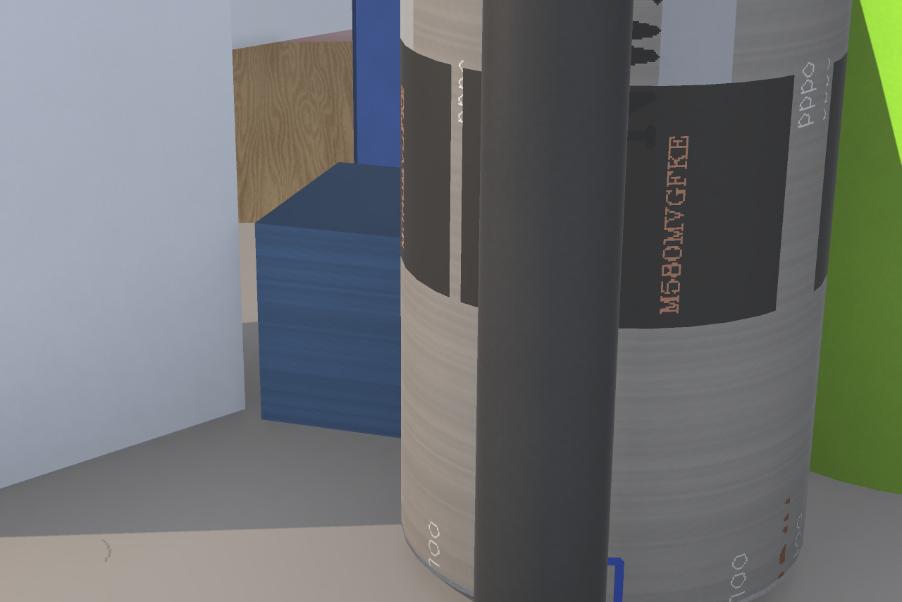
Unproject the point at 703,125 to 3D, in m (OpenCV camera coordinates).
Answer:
(0.034, -0.023, 0.221)

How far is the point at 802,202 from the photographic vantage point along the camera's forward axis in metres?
0.235

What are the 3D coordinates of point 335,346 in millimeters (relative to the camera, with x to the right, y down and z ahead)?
(-22, 9, 314)

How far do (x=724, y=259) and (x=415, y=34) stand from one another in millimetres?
54

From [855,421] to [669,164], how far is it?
0.308 feet

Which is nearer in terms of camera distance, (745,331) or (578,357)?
(578,357)

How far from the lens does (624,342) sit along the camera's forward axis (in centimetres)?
23.1

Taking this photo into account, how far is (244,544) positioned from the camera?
0.277 metres

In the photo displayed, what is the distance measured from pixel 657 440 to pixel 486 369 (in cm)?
4.1

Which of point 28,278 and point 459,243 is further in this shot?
point 28,278

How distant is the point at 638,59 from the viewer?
217 millimetres

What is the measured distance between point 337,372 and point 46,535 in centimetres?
6.4

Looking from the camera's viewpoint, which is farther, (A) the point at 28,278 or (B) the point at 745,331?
(A) the point at 28,278

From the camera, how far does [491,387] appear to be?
206 millimetres

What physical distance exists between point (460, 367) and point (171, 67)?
0.291 ft

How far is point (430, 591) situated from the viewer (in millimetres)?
263

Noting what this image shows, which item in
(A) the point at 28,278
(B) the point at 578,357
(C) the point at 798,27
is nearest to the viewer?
(B) the point at 578,357

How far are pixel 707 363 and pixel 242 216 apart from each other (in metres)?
2.885

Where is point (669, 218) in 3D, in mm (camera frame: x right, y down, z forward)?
(29, -11, 225)

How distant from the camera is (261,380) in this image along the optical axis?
12.66 inches

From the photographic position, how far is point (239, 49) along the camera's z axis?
4.504m

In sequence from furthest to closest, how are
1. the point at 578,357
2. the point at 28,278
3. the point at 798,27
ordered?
the point at 28,278, the point at 798,27, the point at 578,357

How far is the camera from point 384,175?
342 mm
